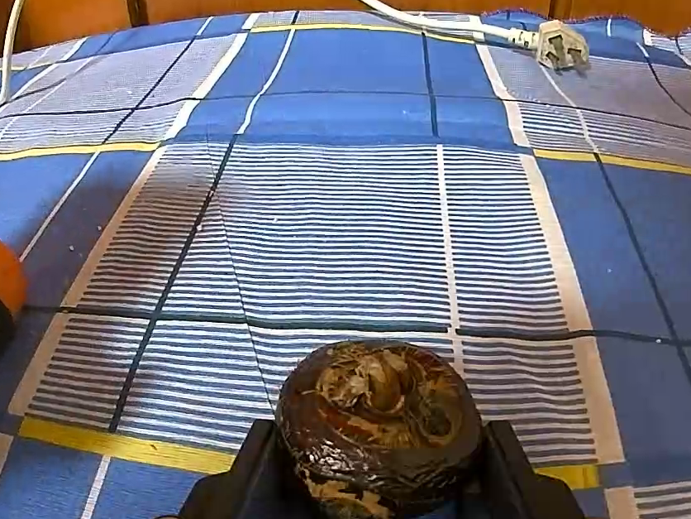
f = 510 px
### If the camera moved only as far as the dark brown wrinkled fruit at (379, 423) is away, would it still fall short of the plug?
yes

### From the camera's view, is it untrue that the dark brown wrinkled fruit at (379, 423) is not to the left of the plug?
yes

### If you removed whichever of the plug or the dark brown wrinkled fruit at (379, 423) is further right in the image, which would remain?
the dark brown wrinkled fruit

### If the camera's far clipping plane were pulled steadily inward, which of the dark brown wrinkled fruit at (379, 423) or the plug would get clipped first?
the plug

